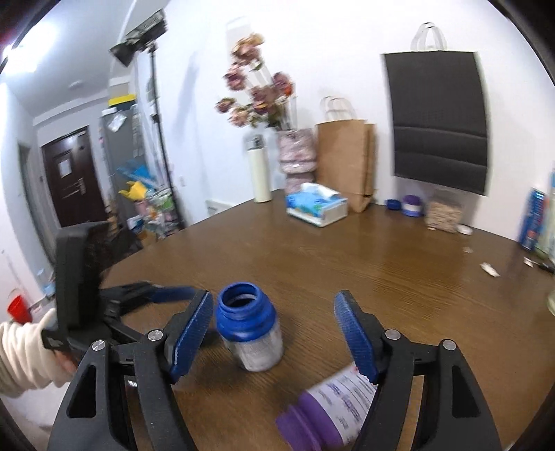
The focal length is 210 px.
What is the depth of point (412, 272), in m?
0.316
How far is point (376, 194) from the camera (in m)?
0.620
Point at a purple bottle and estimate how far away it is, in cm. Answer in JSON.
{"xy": [328, 415], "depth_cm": 10.7}
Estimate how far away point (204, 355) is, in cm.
23.1
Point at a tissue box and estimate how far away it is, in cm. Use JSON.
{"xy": [316, 204], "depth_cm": 50.8}
